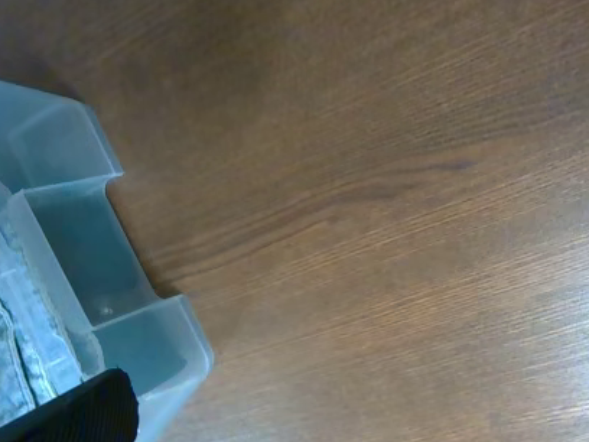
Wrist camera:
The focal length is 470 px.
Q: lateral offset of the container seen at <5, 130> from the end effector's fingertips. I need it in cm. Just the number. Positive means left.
+27.1
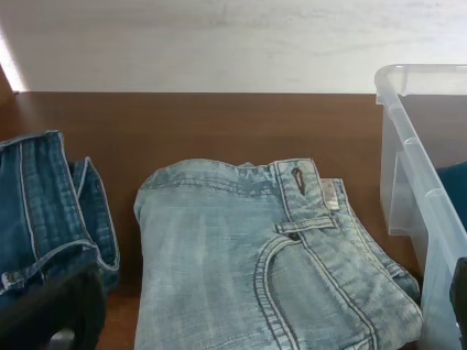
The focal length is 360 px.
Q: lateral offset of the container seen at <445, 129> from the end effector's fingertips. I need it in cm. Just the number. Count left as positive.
-16.7
